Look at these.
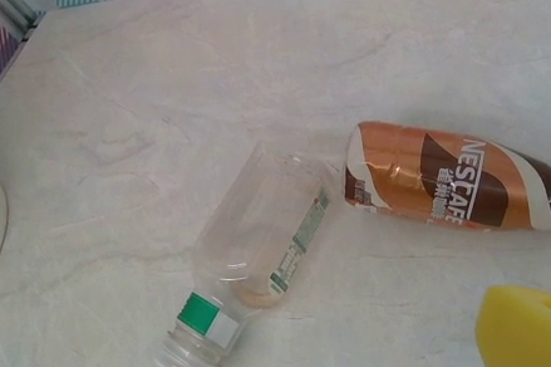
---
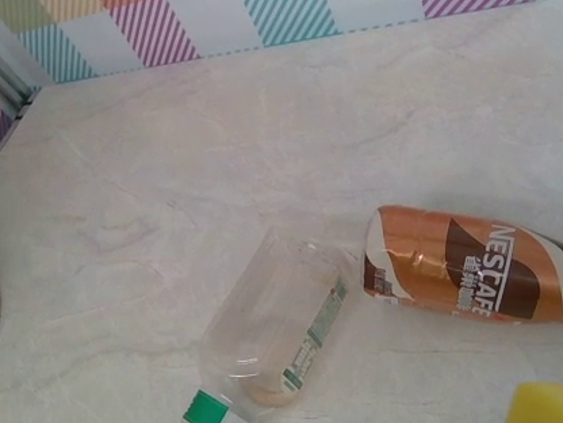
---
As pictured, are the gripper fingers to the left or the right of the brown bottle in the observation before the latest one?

Left.

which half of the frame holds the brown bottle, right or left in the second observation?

Right.

